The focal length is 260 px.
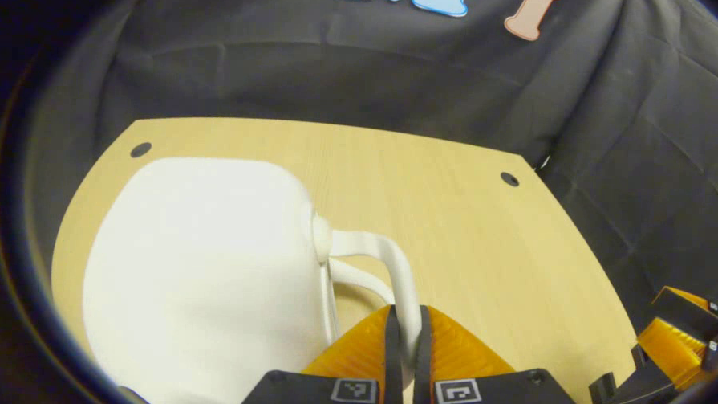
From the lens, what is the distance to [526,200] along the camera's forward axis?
547 millimetres

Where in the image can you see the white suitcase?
(209, 275)

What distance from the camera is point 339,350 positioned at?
9.9 cm

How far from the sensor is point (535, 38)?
52.7 cm

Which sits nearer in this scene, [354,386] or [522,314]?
[354,386]

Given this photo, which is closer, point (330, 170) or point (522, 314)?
point (522, 314)

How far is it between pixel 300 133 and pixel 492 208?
49.3 cm

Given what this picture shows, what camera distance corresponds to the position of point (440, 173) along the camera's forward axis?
57.1 cm

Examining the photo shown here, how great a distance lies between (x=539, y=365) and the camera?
0.722 feet

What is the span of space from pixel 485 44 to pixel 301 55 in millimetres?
571

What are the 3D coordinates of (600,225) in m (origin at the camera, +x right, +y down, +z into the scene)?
(0.790, 0.094, 0.568)

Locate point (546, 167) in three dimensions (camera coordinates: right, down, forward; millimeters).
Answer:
(726, -157, 801)

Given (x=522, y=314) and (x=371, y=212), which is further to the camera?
(x=371, y=212)

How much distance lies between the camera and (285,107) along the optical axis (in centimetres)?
77.5

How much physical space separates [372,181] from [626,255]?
0.793 m

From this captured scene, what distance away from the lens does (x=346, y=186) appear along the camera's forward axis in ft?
1.570

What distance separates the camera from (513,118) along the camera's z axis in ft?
2.477

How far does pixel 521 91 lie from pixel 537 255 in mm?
657
